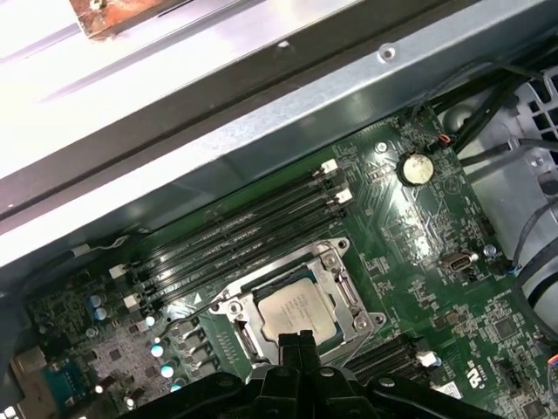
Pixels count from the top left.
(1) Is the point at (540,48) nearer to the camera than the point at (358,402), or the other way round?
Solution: The point at (358,402)
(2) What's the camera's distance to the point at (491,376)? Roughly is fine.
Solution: 23 cm
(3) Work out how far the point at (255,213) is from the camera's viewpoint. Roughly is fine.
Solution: 23 cm
